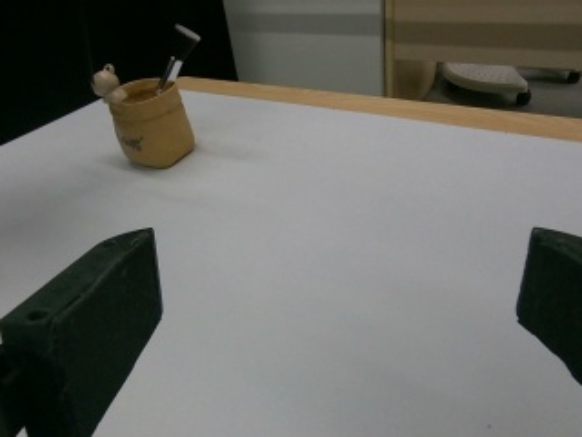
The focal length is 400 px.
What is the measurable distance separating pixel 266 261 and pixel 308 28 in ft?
4.901

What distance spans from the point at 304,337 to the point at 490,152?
10.22 inches

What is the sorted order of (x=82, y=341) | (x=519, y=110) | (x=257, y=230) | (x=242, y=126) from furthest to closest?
1. (x=519, y=110)
2. (x=242, y=126)
3. (x=257, y=230)
4. (x=82, y=341)

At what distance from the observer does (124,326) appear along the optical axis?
75 mm

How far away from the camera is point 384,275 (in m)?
0.269

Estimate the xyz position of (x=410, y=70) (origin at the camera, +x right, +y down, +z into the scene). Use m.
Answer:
(0.507, -0.630, 1.660)

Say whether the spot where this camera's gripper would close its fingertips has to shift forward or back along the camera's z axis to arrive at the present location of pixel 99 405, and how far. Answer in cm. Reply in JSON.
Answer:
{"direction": "back", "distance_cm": 4.5}

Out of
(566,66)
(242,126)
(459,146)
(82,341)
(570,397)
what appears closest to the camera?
(82,341)

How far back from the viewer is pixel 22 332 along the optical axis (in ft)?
0.187

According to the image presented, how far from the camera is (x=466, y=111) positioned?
0.481 m

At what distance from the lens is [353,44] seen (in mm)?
1511

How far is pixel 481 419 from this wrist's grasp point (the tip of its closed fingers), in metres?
0.143

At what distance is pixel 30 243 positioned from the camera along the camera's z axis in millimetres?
362

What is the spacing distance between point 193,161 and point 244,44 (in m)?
1.486

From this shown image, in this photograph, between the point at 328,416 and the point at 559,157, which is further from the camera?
the point at 559,157

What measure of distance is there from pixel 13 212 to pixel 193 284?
9.92 inches

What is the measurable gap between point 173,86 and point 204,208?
14.2 cm

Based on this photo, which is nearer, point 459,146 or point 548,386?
point 548,386

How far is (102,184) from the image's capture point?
1.413ft

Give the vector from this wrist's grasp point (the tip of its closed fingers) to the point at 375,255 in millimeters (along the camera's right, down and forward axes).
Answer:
(49, 21, 173)

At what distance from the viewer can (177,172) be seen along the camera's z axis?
1.404ft

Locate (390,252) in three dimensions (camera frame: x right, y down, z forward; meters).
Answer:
(0.072, 0.025, 0.286)

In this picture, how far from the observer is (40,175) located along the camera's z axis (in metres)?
0.468

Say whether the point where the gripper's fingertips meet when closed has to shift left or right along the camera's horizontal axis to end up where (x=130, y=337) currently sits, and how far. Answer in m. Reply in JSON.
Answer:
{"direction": "left", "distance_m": 0.043}

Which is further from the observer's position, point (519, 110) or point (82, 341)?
point (519, 110)

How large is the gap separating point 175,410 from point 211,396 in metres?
0.020

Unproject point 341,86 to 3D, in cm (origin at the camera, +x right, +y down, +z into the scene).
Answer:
(21.1, -55.2, 164.9)
